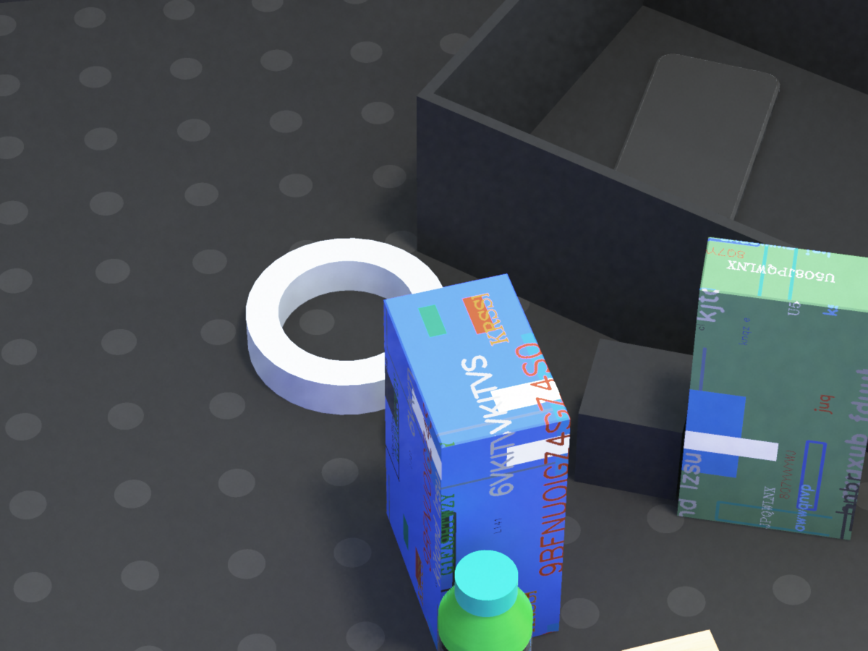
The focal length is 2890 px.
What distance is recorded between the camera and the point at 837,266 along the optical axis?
1.408m

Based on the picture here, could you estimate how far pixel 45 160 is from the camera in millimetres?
1707

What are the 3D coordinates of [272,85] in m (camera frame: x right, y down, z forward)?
(-0.098, -0.145, 1.752)

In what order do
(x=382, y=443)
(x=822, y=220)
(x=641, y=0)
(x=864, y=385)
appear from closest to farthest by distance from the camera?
1. (x=864, y=385)
2. (x=382, y=443)
3. (x=822, y=220)
4. (x=641, y=0)

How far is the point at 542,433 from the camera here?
1354mm

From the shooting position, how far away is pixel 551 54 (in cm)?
169.9

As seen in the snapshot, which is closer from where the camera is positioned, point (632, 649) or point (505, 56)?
point (632, 649)

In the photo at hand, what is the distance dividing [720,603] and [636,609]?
0.144 feet

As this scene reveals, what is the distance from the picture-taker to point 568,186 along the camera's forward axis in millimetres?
1548

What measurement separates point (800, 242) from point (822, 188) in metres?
0.048

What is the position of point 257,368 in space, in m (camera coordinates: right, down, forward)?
(-0.097, 0.024, 1.589)

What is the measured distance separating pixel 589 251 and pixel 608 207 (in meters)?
0.040

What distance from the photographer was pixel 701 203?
1668 mm

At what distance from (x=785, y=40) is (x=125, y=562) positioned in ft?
1.763

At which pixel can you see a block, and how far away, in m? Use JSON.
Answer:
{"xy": [634, 419], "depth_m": 1.497}

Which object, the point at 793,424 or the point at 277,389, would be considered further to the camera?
the point at 277,389

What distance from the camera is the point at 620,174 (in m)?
1.527

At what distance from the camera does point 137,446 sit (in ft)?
5.104
